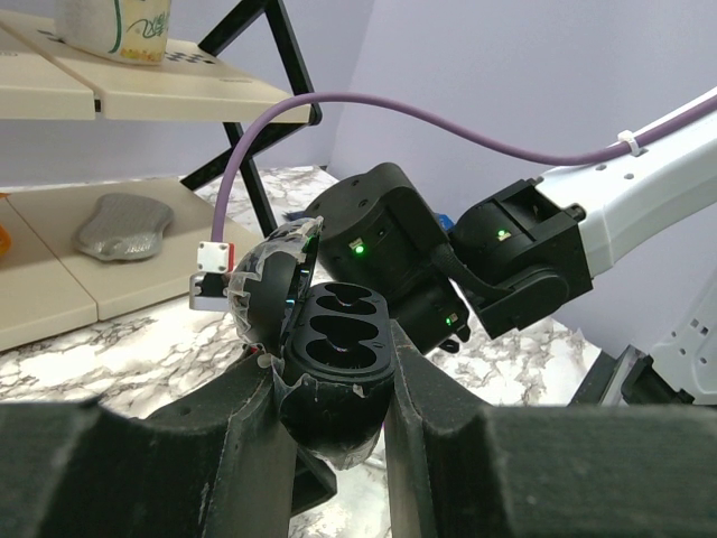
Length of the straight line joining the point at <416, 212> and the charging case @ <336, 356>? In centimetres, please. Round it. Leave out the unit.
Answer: 15
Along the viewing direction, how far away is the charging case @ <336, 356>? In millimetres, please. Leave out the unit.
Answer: 106
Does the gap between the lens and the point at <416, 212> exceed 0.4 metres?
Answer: No.
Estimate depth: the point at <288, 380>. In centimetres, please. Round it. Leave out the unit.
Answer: 10
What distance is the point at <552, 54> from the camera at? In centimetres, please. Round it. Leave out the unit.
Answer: 71
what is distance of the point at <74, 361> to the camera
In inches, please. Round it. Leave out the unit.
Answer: 16
